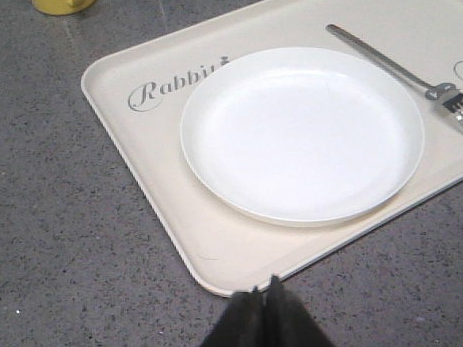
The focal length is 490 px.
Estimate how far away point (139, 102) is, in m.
0.416
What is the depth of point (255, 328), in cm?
10.1
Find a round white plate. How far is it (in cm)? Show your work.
Pixel: (302, 136)
Endpoints: (181, 136), (423, 136)
Apparent size = 423 - 181 = 242 px
Physical size: about 18.1 cm
Distance from the camera = focal length * physical size / apparent size = 490 * 18.1 / 242 = 36.6 cm
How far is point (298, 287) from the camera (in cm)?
31.5
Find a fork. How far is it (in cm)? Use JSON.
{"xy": [444, 92], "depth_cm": 41.5}
